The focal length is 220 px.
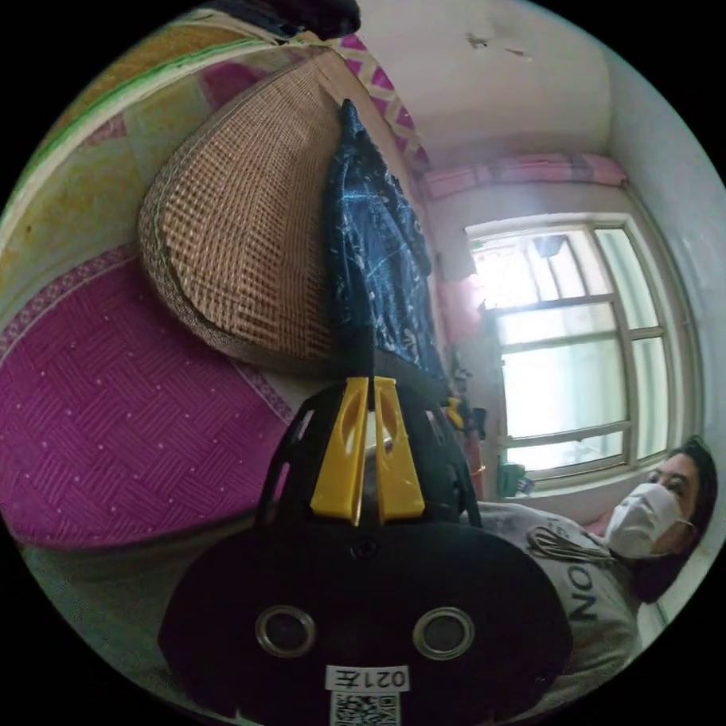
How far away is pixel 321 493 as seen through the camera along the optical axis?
6.3 cm

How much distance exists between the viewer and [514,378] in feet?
4.433

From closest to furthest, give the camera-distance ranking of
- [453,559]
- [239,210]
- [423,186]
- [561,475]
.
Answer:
[453,559], [239,210], [561,475], [423,186]

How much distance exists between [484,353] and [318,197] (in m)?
1.436

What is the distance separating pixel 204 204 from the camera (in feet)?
0.339

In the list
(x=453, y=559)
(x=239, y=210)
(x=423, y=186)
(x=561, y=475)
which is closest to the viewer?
(x=453, y=559)

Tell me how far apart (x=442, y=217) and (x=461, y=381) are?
49.69 inches

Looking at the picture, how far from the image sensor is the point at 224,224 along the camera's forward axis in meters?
0.117

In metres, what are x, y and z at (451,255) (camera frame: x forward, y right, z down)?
(1.442, 0.629, -0.785)

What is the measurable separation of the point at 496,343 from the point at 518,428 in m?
0.621

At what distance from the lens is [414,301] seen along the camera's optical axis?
49.4 centimetres

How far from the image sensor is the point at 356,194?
0.291 m

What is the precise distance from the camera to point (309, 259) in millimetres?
190

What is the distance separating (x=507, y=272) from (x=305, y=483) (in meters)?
1.860

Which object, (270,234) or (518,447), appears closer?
(270,234)

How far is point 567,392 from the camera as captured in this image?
1156 mm

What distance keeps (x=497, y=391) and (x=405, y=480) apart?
5.031 ft

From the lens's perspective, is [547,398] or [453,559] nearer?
[453,559]

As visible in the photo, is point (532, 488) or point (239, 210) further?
point (532, 488)

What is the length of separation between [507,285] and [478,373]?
0.713 m

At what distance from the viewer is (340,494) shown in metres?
0.063

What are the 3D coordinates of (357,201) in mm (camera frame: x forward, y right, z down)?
(297, -10, -248)

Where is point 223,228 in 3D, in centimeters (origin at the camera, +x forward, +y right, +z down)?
(11.7, -9.2, -8.9)
